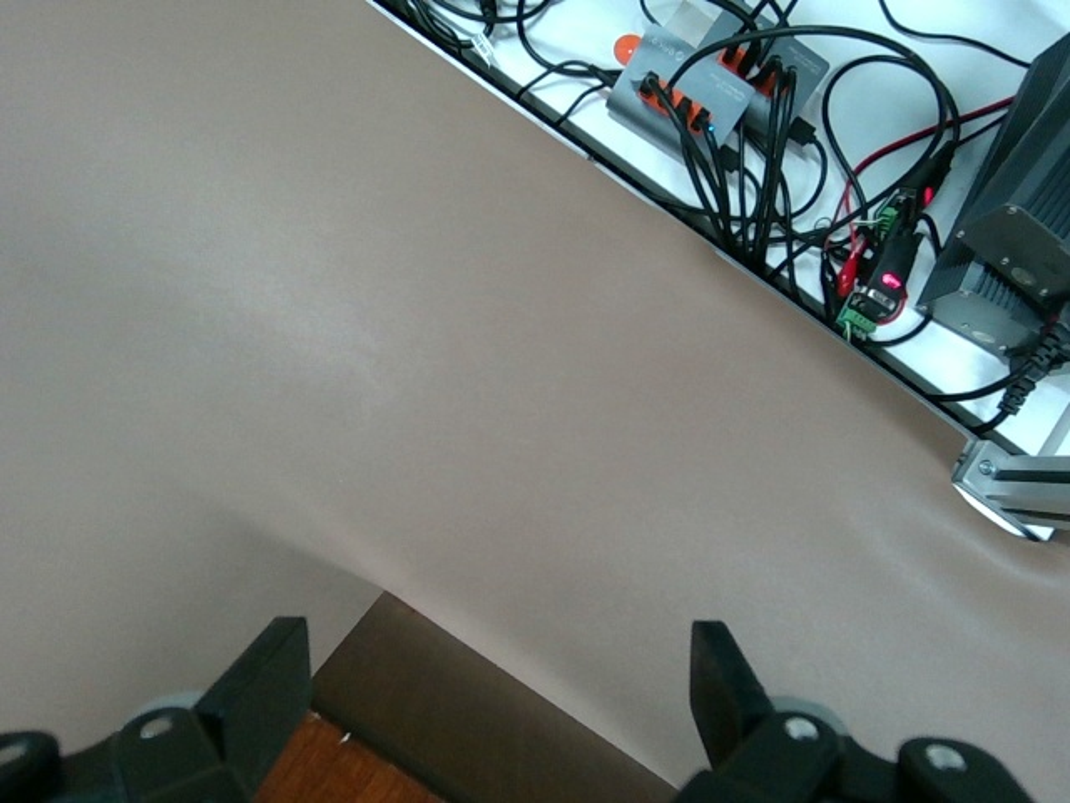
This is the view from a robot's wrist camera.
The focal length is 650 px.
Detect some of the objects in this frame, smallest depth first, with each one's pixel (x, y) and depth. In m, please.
aluminum profile bracket: [1025, 492]; 0.453 m
green terminal connector: [886, 218]; 0.497 m
green terminal connector: [850, 322]; 0.503 m

